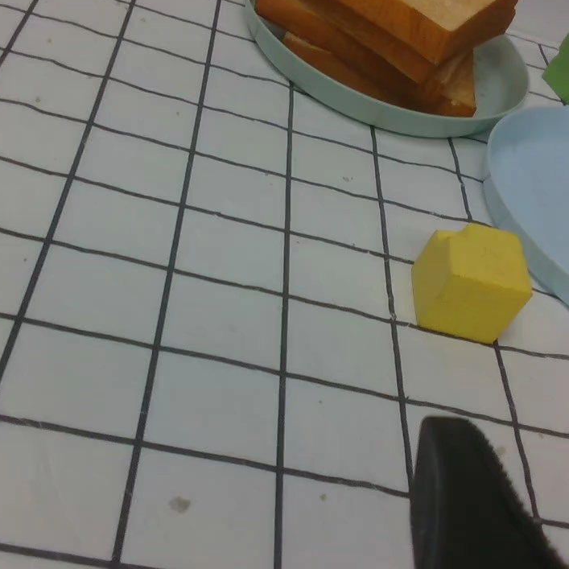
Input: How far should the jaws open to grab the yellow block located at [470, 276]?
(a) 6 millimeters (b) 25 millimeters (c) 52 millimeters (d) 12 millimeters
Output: (c) 52 millimeters
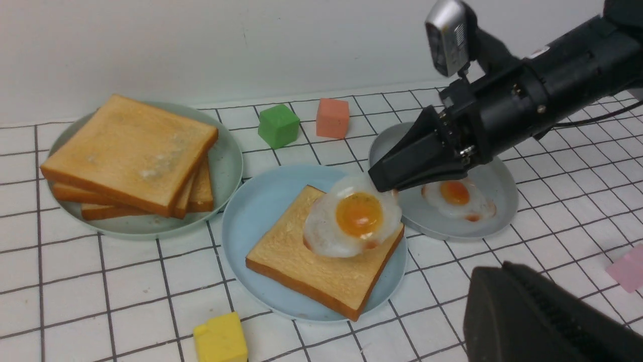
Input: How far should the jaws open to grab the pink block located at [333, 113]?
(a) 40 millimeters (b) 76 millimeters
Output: (a) 40 millimeters
